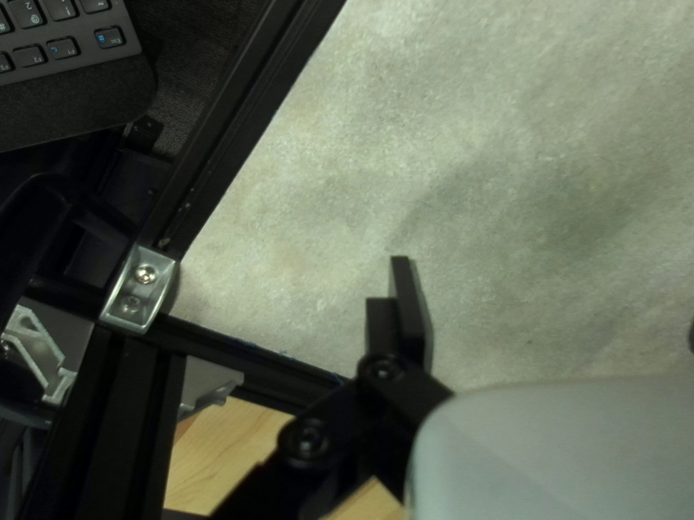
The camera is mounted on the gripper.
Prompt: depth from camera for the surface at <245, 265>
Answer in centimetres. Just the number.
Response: 22.6

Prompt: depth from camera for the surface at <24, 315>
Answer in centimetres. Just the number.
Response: 19.4

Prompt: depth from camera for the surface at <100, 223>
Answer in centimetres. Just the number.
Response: 32.9

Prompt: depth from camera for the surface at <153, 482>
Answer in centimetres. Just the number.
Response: 17.6

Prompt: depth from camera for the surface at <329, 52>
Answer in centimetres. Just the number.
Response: 17.9

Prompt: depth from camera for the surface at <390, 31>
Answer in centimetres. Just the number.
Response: 17.8

